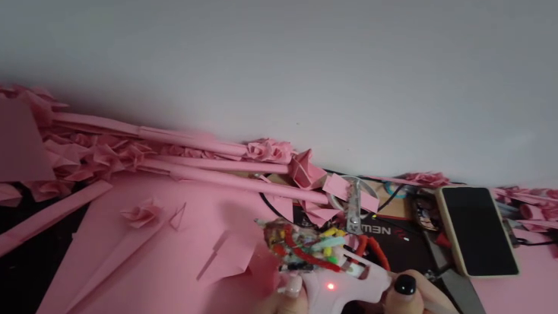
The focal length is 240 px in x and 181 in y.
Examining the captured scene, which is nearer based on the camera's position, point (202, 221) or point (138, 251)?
point (138, 251)

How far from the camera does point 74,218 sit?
0.203m

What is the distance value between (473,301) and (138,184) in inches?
17.39

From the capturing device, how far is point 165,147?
290mm

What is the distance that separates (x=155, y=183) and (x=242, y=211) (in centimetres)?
10.8

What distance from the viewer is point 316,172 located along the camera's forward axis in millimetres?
319

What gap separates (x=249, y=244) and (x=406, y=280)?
130 millimetres

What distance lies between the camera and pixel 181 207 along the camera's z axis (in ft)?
0.807

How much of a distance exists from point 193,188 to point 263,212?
92mm

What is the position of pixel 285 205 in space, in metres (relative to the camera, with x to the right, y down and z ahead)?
(0.008, 0.084, 0.303)

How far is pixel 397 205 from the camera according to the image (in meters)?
0.386

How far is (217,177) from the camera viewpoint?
11.30 inches

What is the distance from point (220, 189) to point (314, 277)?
17.2 cm

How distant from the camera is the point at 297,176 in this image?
32.3 centimetres

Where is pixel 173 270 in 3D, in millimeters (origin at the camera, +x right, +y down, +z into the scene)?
(-100, 140, 193)

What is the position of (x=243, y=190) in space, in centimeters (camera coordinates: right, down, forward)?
(-4.5, 5.5, 29.2)

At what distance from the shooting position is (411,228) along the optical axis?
0.345 metres

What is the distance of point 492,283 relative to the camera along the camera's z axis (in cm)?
29.1

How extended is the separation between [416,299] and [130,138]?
0.999 feet
